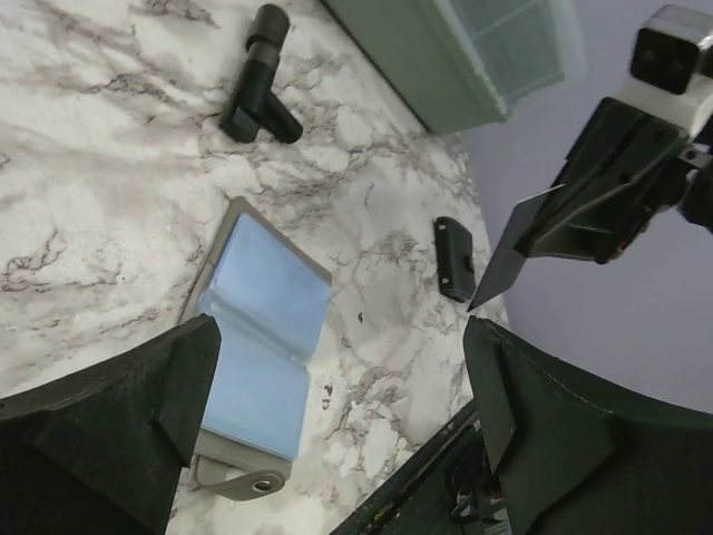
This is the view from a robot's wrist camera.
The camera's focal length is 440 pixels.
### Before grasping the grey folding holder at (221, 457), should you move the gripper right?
no

